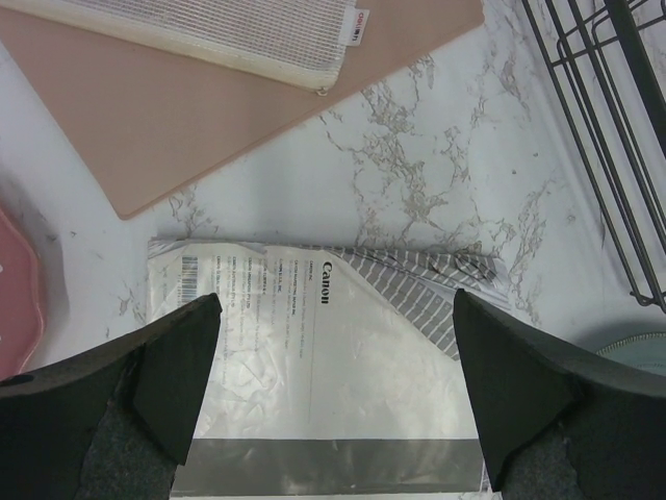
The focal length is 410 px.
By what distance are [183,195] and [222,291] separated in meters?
0.074

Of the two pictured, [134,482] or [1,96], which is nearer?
[134,482]

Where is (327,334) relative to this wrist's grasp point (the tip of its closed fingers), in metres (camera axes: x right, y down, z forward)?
(-0.007, 0.040, 0.139)

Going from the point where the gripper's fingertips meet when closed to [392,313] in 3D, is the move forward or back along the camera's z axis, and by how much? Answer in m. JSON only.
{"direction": "forward", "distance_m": 0.141}

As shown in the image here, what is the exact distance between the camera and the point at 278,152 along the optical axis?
294 millimetres

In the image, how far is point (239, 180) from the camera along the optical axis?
0.958ft

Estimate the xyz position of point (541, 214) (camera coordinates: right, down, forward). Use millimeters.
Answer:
(159, -29, 317)

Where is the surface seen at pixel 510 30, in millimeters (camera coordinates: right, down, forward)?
(132, -170, 310)

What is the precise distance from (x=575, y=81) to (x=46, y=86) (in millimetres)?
375

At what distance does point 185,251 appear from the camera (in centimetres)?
27.3

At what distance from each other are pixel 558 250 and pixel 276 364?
0.767ft

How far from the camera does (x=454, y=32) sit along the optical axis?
0.998 feet

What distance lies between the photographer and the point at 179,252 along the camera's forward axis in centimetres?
27.2

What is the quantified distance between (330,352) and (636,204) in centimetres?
27.2

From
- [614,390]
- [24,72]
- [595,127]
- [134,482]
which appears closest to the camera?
[614,390]

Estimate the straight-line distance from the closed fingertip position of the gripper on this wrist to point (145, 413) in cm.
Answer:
7.3

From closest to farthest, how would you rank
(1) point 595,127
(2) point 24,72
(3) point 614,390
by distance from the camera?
(3) point 614,390
(2) point 24,72
(1) point 595,127

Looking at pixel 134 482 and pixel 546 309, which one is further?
pixel 546 309

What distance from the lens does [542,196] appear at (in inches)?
12.48

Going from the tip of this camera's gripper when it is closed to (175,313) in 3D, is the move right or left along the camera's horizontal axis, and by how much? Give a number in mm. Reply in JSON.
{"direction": "left", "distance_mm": 47}

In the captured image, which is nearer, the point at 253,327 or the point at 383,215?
the point at 253,327

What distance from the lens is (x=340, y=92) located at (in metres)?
0.296

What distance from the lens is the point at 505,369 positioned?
102mm

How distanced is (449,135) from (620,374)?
25.9 cm

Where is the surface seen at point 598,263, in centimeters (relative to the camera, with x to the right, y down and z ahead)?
(20.8, 0.9, 32.4)

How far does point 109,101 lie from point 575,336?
38.8 centimetres

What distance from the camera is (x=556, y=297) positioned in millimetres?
321
